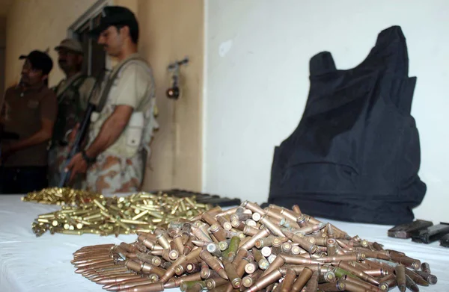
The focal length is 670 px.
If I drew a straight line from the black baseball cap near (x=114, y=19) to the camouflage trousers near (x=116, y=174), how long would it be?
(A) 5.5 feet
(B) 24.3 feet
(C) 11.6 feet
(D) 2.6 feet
(D)
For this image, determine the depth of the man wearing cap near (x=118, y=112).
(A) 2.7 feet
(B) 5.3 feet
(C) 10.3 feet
(C)
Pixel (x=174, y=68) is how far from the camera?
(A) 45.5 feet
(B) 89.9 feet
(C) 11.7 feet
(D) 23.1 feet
(C)
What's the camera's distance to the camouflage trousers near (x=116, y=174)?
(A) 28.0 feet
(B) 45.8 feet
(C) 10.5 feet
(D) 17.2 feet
(C)
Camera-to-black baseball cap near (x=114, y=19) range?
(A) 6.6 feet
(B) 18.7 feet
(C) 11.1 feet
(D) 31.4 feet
(C)
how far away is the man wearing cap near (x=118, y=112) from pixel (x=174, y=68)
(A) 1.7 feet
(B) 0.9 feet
(A)
